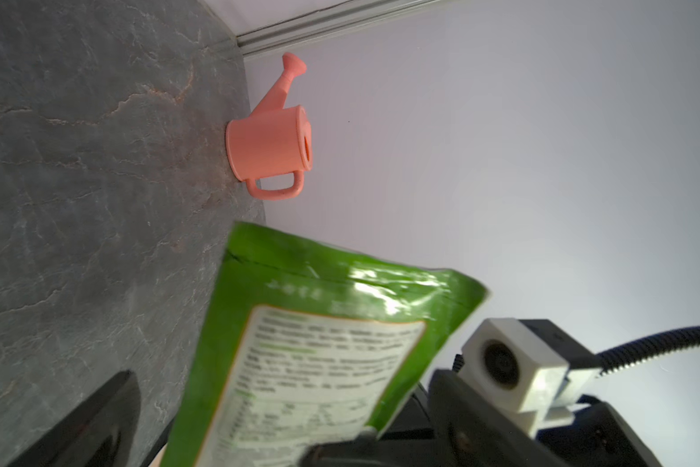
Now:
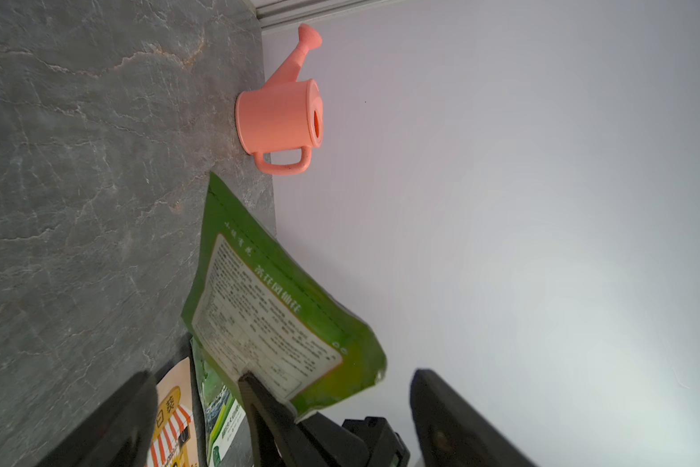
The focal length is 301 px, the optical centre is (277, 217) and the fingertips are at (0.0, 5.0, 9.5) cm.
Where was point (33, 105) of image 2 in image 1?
[34, 162]
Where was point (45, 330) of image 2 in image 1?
[57, 400]
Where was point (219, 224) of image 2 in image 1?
[259, 288]
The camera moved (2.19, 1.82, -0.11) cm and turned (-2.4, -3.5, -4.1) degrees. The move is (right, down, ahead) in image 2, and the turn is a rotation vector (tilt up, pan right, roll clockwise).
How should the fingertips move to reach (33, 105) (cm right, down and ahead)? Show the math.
Same point in image 1: (34, 162)
Lens distortion: small
Corrected for the turn = (34, 162) rotated by (2.4, 3.5, 4.1) degrees = (66, 136)
Parallax in x = 66 - 33 = 33 px
Pixels from centre = 66 - 277 = -211 px
Depth = (focal length × move right - pixels from centre × move ahead) / parallax = (301 × 2.19 - (-211) × (-0.11)) / 33 = (659.19 - 23.21) / 33 = 635.98 / 33 = 19.3 cm
Right of the camera ≈ -15.8 cm
Down from the camera ≈ -6.8 cm
From the fingertips = (right, down, depth) - fingertips = (-15.8, -6.8, 19.3) - (0.0, 5.0, 9.5) = (-15.8, -11.8, 9.8) cm
Between the fingers? no
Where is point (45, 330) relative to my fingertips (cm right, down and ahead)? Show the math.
Same point in image 1: (57, 400)
Lens distortion: small
Corrected for the turn = (57, 400) rotated by (2.4, 3.5, 4.1) degrees = (77, 362)
Parallax in x = 77 - 45 = 32 px
Pixels from centre = 77 - 277 = -200 px
Depth = (focal length × move right - pixels from centre × move ahead) / parallax = (301 × 2.19 - (-200) × (-0.11)) / 32 = (659.19 - 22) / 32 = 637.19 / 32 = 19.9 cm
Right of the camera ≈ -15.4 cm
Down from the camera ≈ 7.0 cm
From the fingertips = (right, down, depth) - fingertips = (-15.4, 7.0, 19.9) - (0.0, 5.0, 9.5) = (-15.4, 2.0, 10.4) cm
Between the fingers? no
